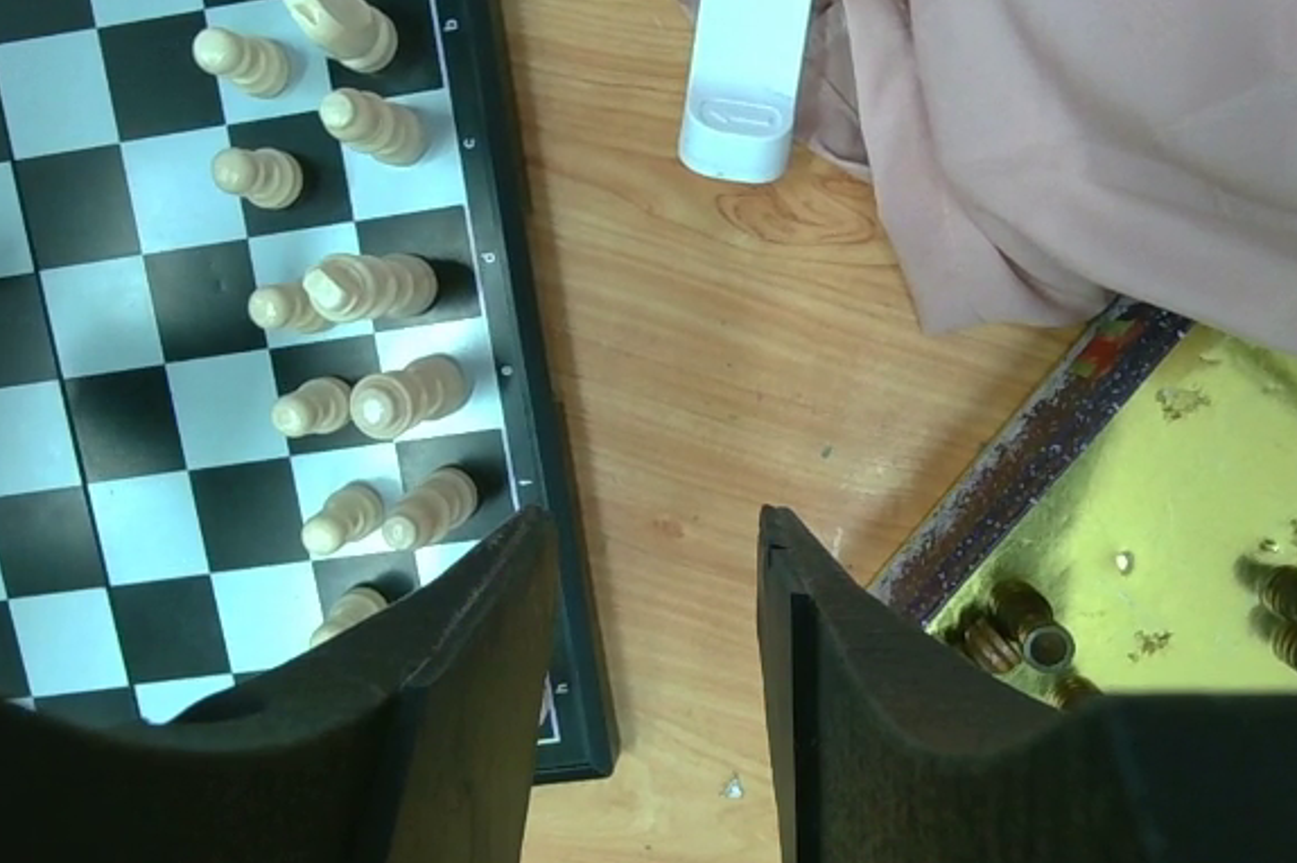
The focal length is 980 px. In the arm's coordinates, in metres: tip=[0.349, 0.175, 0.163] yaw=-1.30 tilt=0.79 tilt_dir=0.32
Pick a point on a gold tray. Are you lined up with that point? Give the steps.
Gold tray: pixel (1216, 480)
Spot straight below the gripper: (697, 430)
Gap right in the image ~ 0.152 m
Gap up in the image ~ -0.013 m
Image right, in the arm's axes = (cos(yaw), sin(yaw)) = (cos(-1.30), sin(-1.30)) = (0.267, -0.964)
Image up, in the arm's axes = (-sin(yaw), cos(yaw)) = (0.964, 0.267)
Move = gap right * image right + gap up * image up = 0.152 * (0.267, -0.964) + (-0.013) * (0.964, 0.267) = (0.028, -0.150) m
Target = tip + move = (0.349, 0.175) + (0.028, -0.150) = (0.377, 0.025) m
Distance to move = sqrt(0.028**2 + (-0.150)**2) = 0.153 m
Lined up (within 0.02 m)? 0.153 >= 0.02, so no
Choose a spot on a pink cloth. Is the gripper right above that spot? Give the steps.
Pink cloth: pixel (1282, 93)
Spot straight below the gripper: (697, 430)
Gap right in the image ~ 0.107 m
Gap up in the image ~ 0.072 m
Image right, in the arm's axes = (cos(yaw), sin(yaw)) = (cos(-1.30), sin(-1.30)) = (0.267, -0.964)
Image up, in the arm's axes = (-sin(yaw), cos(yaw)) = (0.964, 0.267)
Move = gap right * image right + gap up * image up = 0.107 * (0.267, -0.964) + 0.072 * (0.964, 0.267) = (0.098, -0.084) m
Target = tip + move = (0.349, 0.175) + (0.098, -0.084) = (0.447, 0.091) m
Distance to move = sqrt(0.098**2 + (-0.084)**2) = 0.129 m
Lined up (within 0.02 m)? 0.129 >= 0.02, so no
